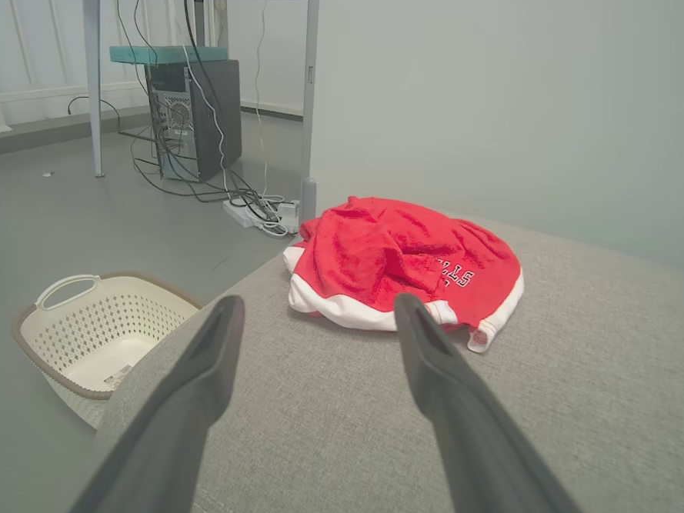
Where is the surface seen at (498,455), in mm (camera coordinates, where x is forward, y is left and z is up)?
(60, -25, -32)

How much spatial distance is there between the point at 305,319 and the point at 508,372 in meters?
0.153

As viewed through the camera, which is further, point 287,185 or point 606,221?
point 287,185

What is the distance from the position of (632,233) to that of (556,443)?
0.701 meters

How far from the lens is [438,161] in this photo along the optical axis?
86.2 centimetres

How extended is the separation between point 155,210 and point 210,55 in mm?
650

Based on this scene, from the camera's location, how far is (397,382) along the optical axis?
0.248 m

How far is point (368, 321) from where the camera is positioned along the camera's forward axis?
0.274 meters

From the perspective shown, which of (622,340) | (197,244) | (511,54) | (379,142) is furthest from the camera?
(197,244)

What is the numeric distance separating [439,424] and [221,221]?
4.652 feet

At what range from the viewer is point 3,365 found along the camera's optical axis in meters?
0.736

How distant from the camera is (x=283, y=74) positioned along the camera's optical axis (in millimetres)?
2880

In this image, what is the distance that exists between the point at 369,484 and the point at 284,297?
0.582ft

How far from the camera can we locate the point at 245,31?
2933 mm

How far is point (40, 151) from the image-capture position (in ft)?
6.680

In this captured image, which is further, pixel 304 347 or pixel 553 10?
pixel 553 10

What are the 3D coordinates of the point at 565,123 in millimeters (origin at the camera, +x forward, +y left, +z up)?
(725, -416, 248)

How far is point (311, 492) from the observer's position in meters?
0.191

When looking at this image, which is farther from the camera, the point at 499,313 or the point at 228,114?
the point at 228,114

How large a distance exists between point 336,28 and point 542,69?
0.430 meters

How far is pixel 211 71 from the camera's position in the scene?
1.521 m

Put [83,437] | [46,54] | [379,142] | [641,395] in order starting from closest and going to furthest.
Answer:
[641,395]
[83,437]
[379,142]
[46,54]

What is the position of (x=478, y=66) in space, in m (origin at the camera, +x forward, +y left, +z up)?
(0.754, -0.264, 0.367)
